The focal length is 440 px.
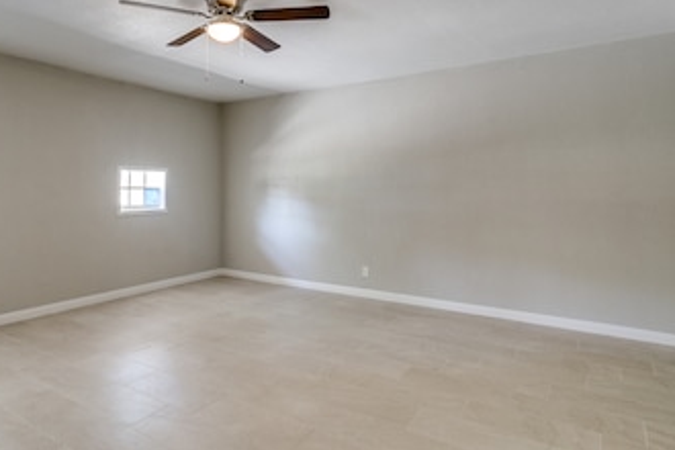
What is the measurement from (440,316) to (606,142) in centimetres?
232

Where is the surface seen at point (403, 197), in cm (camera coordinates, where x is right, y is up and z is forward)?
(69, 37, 577)

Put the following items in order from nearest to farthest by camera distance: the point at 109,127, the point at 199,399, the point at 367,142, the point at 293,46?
the point at 199,399
the point at 293,46
the point at 109,127
the point at 367,142

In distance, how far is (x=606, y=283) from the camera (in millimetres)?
4989

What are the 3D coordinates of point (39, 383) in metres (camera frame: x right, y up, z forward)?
(-2.15, -1.14, 2.83)

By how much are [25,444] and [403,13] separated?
3905 mm

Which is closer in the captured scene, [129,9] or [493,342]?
[129,9]

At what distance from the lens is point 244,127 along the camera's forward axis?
6679 millimetres

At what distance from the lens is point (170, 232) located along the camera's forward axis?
6.03 metres

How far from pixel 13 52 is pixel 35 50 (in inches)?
11.4

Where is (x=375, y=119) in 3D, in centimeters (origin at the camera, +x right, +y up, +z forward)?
(37, 137, 583)

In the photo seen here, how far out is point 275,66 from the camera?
4858 millimetres

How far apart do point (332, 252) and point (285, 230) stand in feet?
2.61

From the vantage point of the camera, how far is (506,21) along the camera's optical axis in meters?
4.03

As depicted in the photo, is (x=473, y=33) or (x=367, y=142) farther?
(x=367, y=142)

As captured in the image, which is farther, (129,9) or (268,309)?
(268,309)

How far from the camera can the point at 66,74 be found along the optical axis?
14.5 feet

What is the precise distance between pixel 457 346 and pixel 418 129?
8.33ft

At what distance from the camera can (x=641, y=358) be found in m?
4.40

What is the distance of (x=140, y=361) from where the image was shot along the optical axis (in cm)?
340

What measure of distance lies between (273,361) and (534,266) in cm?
302

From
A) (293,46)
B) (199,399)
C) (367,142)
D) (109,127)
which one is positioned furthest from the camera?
(367,142)

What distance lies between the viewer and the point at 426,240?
5692 mm
